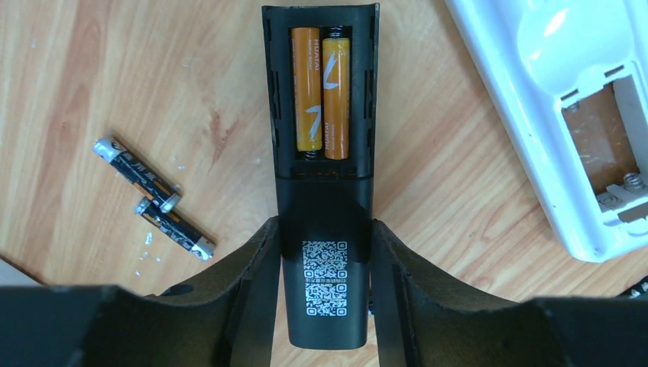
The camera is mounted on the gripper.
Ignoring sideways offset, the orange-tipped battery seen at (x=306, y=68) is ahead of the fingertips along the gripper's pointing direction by 1.8 centimeters.
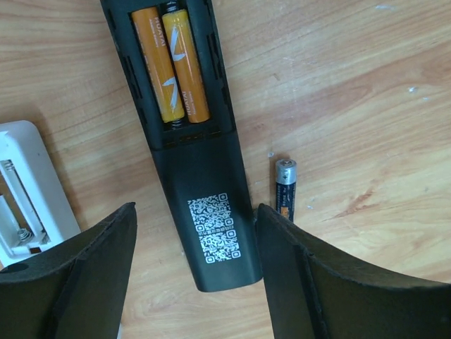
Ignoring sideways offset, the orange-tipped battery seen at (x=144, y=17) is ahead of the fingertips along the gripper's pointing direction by 3.2 centimeters.
